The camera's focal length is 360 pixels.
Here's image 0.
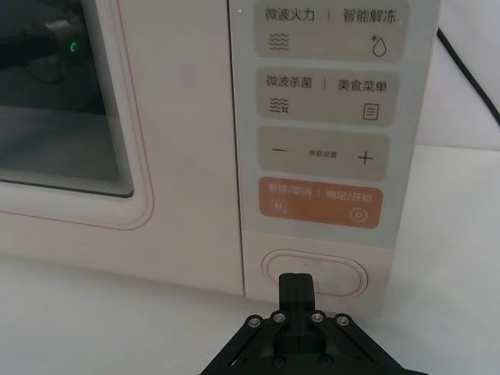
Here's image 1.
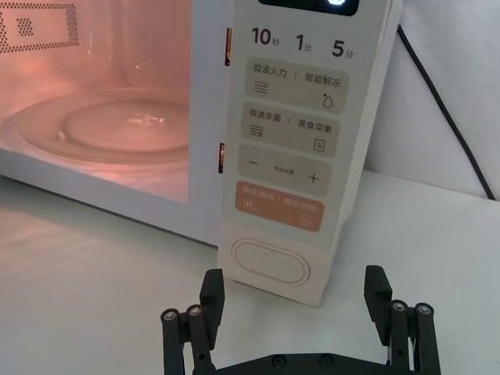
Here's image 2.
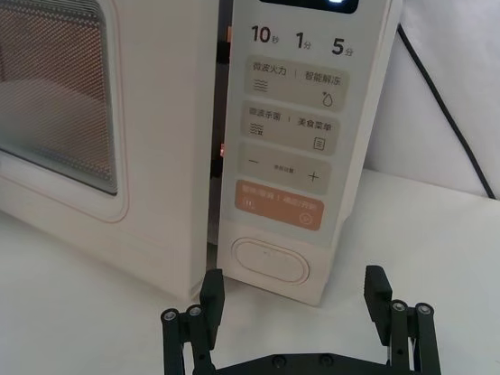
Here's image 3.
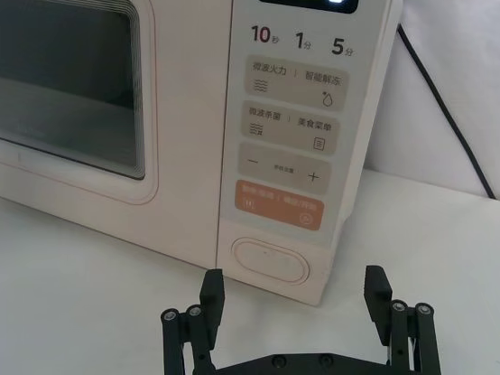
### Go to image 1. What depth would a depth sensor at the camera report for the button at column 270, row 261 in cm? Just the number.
24.8

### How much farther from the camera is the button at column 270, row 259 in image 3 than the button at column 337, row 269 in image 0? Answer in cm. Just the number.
6.0

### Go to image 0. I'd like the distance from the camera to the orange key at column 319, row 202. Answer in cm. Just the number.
17.1

